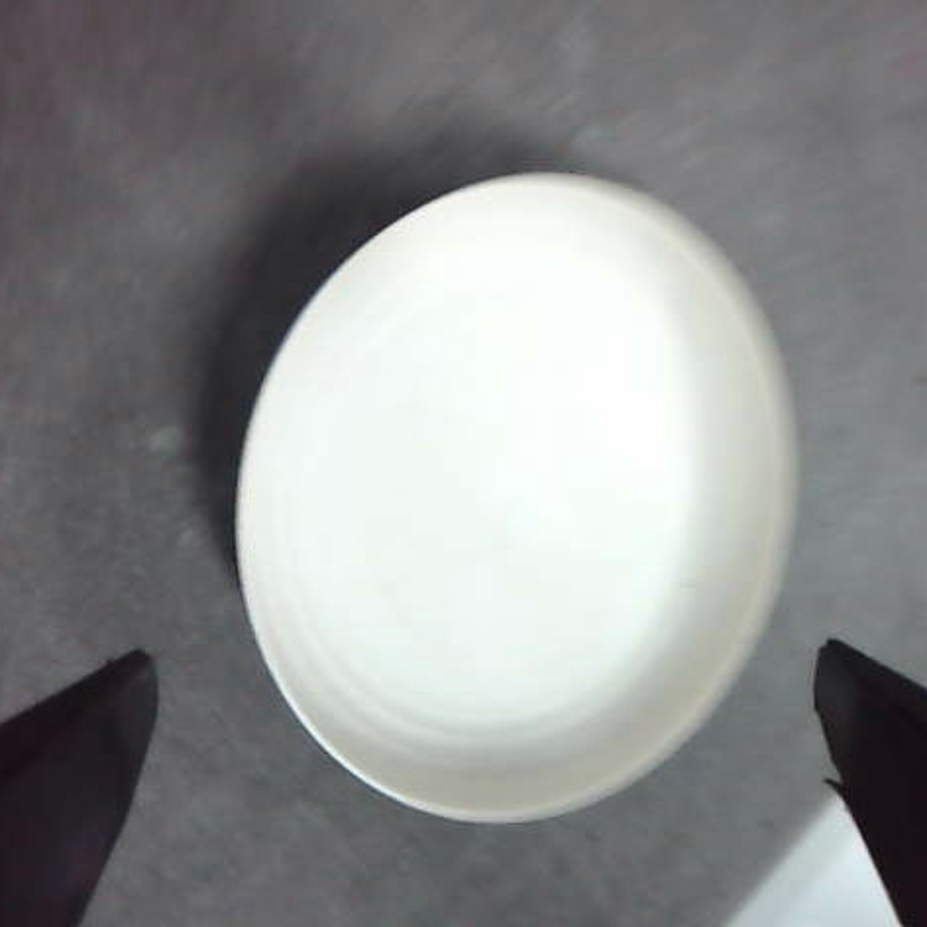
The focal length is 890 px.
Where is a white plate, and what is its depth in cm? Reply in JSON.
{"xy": [515, 495], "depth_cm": 31.2}
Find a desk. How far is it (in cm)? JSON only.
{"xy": [46, 277], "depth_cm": 25.3}
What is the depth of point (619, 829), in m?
0.357
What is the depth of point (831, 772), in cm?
40.2
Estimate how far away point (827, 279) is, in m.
0.374
